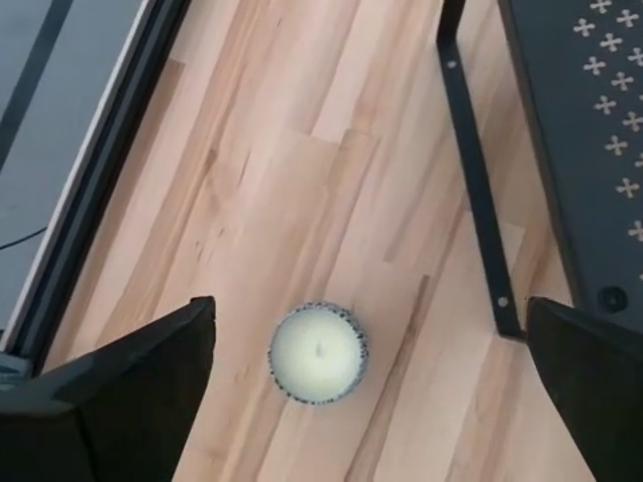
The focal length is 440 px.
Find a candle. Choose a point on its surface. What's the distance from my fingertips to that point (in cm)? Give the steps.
Where the fingertips would meet: pixel (377, 321), depth ~ 11.0 cm
Candle: pixel (316, 352), depth ~ 26.3 cm
Forward = object depth - fingertip depth = 26.3 - 11.0 = 15.3 cm
Right of the fingertips ~ -2.2 cm
Down from the fingertips ~ 4.6 cm
Total distance = sqrt(forward**2 + right**2 + down**2) = sqrt(15.3**2 + (-2.2)**2 + 4.6**2) = 16.1 cm
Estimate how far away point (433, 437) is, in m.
0.280
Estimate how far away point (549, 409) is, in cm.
27.3
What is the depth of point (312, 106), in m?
0.318
